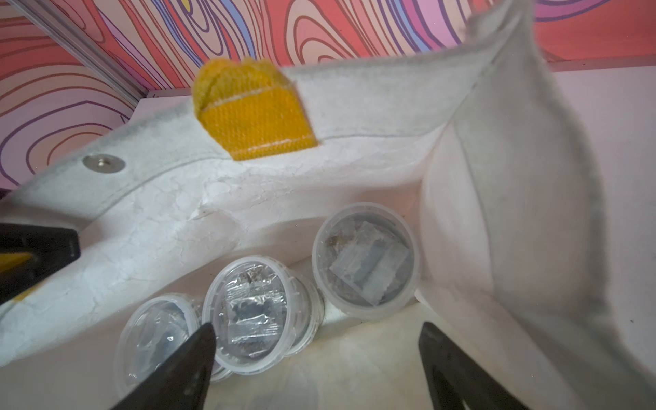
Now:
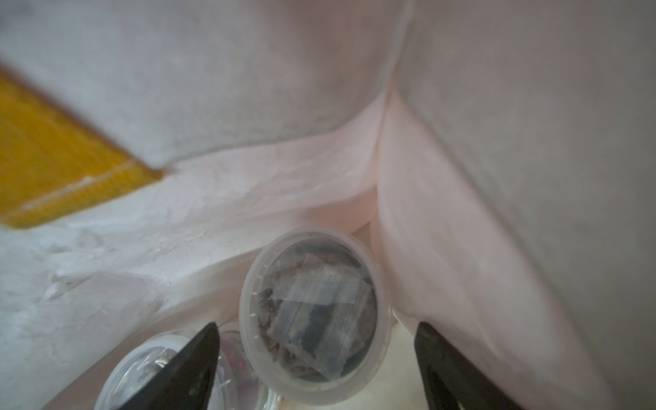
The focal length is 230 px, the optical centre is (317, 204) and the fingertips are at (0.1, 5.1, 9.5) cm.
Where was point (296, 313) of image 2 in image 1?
[351, 259]
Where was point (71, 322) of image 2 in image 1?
[195, 238]
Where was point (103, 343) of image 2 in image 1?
[201, 259]
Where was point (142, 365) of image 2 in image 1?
[251, 268]
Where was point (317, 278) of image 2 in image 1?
[369, 239]
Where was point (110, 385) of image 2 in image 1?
[221, 279]
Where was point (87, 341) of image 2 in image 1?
[196, 254]
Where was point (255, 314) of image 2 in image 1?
[321, 255]
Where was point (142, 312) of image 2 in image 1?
[225, 246]
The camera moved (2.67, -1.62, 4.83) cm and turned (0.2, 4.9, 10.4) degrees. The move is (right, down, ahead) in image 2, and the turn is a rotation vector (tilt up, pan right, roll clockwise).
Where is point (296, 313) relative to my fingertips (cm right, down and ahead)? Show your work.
In image 1: (351, 259)
Lens distortion: small
Without the rotation = (351, 259) rotated by (-0.2, -4.9, -10.4) degrees = (341, 254)
Parallax in y = 254 − 313 = -59 px
Pixels from centre = 254 − 204 = 50 px
Depth = (focal length × move down − pixels from centre × move ahead) / parallax = (230 × (-1.62) − 50 × 4.83) / (-59) = (-372.6 − 241.5) / (-59) = -614.1 / (-59) = 10.4 cm
Right of the camera ≈ -0.9 cm
Down from the camera ≈ 4.6 cm
From the fingertips = (right, down, depth) − fingertips = (-0.9, 4.6, 10.4) − (0.1, 5.1, 9.5) = (-1.0, -0.5, 0.9) cm
Between the fingers? maybe
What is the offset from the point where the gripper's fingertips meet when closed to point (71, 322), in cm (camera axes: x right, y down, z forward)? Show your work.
In image 1: (195, 238)
Lens distortion: small
Without the rotation = (195, 238) rotated by (-0.2, -4.9, -10.4) degrees = (177, 265)
Parallax in x = 177 − 71 = 106 px
Pixels from centre = 177 − 317 = -140 px
Depth = (focal length × move right − pixels from centre × move ahead) / parallax = (230 × 2.67 − (-140) × 4.83) / 106 = (614.1 − (-676.2)) / 106 = 1290.3 / 106 = 12.2 cm
Right of the camera ≈ -13.1 cm
Down from the camera ≈ 5.9 cm
From the fingertips = (right, down, depth) − fingertips = (-13.1, 5.9, 12.2) − (0.1, 5.1, 9.5) = (-13.2, 0.8, 2.7) cm
Between the fingers? no
